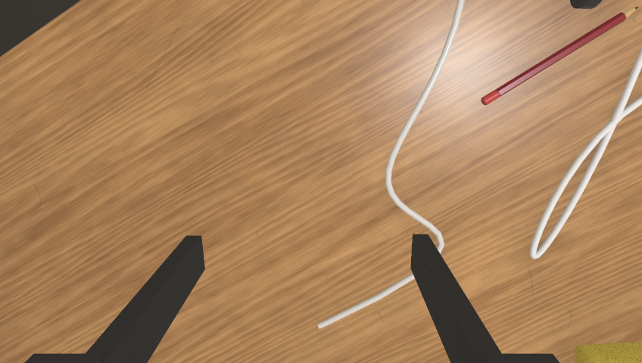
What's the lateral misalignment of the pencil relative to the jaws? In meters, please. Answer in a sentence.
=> The left/right gap between the gripper fingers and the pencil measures 0.200 m to the right.
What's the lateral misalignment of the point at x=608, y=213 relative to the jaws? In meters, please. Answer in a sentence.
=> The left/right gap between the gripper fingers and the point at x=608, y=213 measures 0.274 m to the right.
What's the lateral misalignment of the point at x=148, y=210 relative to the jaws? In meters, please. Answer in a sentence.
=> The left/right gap between the gripper fingers and the point at x=148, y=210 measures 0.157 m to the left.
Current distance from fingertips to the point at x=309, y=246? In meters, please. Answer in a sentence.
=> Right now, the point at x=309, y=246 is 0.193 m from the gripper tips.
